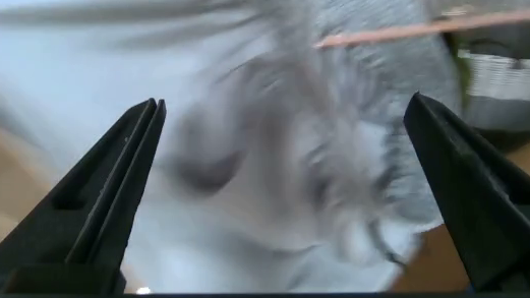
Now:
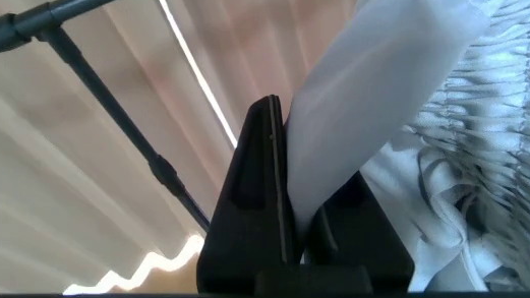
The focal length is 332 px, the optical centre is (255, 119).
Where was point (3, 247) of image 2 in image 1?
out of view
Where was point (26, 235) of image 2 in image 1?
out of view
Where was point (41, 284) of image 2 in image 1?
out of view
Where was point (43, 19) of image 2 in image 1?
out of view
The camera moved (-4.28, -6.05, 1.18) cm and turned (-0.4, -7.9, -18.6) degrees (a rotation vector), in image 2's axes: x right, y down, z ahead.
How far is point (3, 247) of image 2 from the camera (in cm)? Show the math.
In image 1: out of view, so can't triangulate
Depth ≈ 95.0 cm
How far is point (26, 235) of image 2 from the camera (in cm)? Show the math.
In image 1: out of view, so can't triangulate
Depth ≈ 94.0 cm
